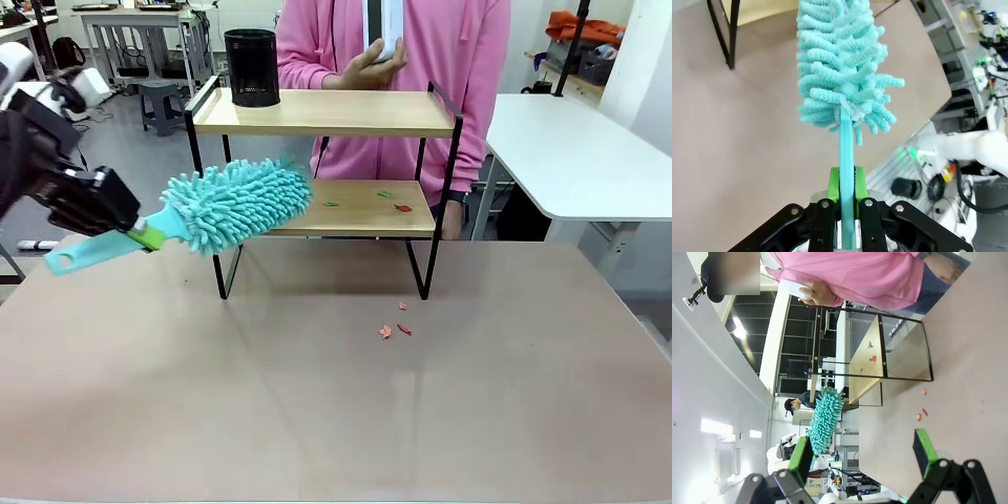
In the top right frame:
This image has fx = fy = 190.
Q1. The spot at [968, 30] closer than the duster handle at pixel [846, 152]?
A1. No.

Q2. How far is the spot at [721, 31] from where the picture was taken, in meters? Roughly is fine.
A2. 0.32 meters.

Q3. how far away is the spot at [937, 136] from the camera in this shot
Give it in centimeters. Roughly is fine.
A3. 78 centimeters.

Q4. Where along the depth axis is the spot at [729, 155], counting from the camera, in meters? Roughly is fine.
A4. 0.33 meters.

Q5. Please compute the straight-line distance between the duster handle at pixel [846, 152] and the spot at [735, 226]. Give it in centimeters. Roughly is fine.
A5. 35 centimeters.

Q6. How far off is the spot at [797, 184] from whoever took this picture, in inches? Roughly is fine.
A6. 16 inches.

